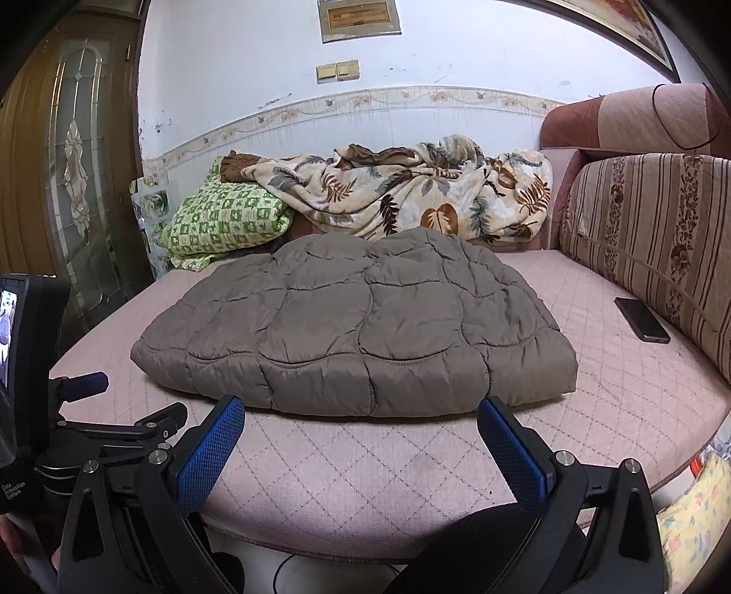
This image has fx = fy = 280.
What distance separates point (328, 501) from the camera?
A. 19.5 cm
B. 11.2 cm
A. 19.5 cm
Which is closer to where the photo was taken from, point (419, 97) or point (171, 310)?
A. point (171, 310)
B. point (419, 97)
A. point (171, 310)
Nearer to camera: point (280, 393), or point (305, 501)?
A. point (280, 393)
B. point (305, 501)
B. point (305, 501)
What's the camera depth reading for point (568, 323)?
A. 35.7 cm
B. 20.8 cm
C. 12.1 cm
A. 35.7 cm
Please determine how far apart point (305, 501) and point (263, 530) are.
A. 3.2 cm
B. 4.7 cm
B. 4.7 cm
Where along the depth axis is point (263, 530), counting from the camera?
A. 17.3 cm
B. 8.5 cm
A. 17.3 cm
